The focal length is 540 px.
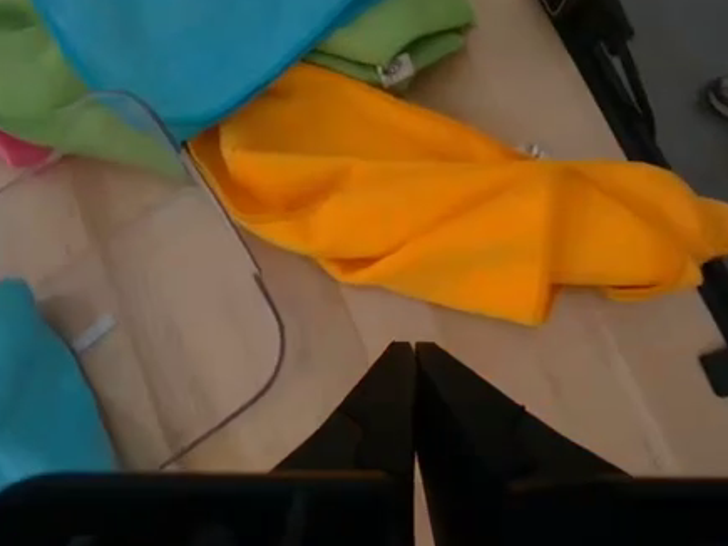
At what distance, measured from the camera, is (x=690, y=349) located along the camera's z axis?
0.312 meters

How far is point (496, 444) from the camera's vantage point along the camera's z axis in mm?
65

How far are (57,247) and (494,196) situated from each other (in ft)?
0.941

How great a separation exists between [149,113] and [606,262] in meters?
0.273

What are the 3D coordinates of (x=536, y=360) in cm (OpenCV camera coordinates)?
(10.3, 5.2, 32.1)

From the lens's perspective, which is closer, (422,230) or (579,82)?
(422,230)

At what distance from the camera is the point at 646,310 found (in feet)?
1.043

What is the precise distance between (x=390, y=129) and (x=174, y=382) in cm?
20.8

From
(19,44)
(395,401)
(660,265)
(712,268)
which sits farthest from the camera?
(19,44)

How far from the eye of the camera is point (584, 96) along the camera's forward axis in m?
0.343

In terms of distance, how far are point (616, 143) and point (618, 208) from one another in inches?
2.95

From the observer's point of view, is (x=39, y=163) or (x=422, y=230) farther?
(x=39, y=163)

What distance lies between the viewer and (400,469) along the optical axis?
60 mm

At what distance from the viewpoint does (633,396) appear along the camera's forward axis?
312mm

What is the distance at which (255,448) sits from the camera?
1.086 ft

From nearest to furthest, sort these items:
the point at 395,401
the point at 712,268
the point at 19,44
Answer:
1. the point at 395,401
2. the point at 712,268
3. the point at 19,44

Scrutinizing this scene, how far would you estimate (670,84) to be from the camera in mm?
1157

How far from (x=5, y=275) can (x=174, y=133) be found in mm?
160

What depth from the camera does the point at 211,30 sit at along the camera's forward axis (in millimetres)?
327

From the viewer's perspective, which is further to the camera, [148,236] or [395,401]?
[148,236]

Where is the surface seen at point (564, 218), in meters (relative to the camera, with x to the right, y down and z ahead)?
(0.107, -0.029, 0.286)

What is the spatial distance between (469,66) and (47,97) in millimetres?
263

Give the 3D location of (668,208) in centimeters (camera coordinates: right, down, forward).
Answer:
(15.7, -3.3, 27.5)
